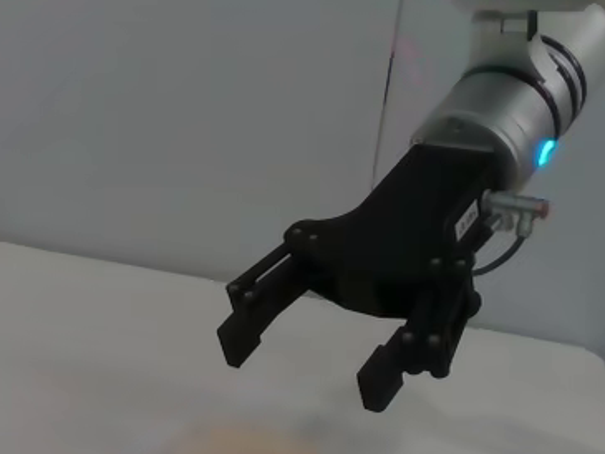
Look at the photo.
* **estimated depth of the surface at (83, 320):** 80 centimeters.
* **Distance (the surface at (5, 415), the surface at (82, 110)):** 36 centimeters.
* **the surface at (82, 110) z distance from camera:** 91 centimeters.
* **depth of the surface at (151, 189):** 93 centimeters.
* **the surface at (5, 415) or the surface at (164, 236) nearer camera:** The surface at (5, 415).
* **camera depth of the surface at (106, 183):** 93 centimeters.
